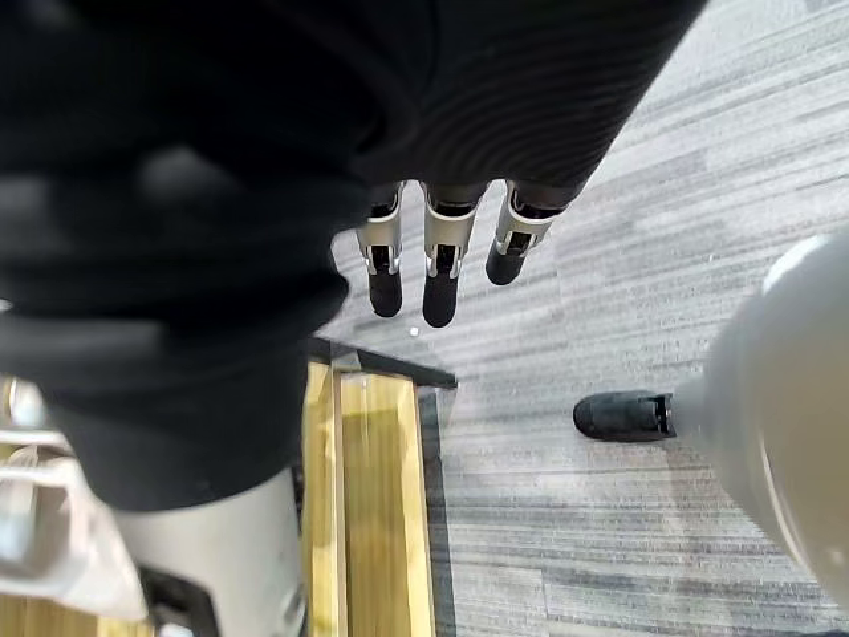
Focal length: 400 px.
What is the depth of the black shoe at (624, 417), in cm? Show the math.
Physical size ≈ 6.2 cm
Edges: (624, 392), (624, 441)
Size in the image = 441 - 392 = 49 px
Distance = focal length · physical size / size in the image = 400 · 6.2 / 49 = 50.6 cm
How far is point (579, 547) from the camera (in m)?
0.53
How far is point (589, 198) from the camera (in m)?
0.60
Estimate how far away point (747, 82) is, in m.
0.53
